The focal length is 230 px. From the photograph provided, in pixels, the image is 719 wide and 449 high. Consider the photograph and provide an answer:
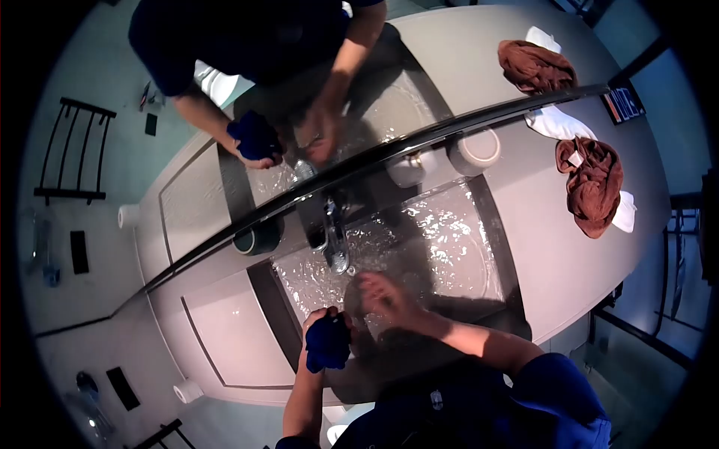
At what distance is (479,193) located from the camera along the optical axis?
483 millimetres

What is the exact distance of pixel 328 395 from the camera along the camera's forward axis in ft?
1.521

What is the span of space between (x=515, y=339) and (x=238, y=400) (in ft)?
2.822

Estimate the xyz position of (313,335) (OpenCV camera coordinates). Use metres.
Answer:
(-0.103, 0.208, 0.398)

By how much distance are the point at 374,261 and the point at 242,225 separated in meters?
0.422

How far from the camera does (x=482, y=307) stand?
0.555 metres

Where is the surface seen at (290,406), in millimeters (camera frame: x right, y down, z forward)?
(-146, 345, 323)

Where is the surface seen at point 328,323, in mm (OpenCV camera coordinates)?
(-73, 185, 409)

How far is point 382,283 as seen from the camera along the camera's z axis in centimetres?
43.2

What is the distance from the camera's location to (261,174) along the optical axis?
64.9cm

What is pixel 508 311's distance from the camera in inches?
19.48

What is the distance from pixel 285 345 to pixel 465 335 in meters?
0.567

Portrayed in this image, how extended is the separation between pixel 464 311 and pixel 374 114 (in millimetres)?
602

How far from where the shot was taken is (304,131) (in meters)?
0.421

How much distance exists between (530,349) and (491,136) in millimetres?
362

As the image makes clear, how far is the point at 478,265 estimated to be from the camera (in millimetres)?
549

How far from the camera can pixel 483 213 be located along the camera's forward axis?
19.71 inches

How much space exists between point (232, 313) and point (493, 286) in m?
0.725
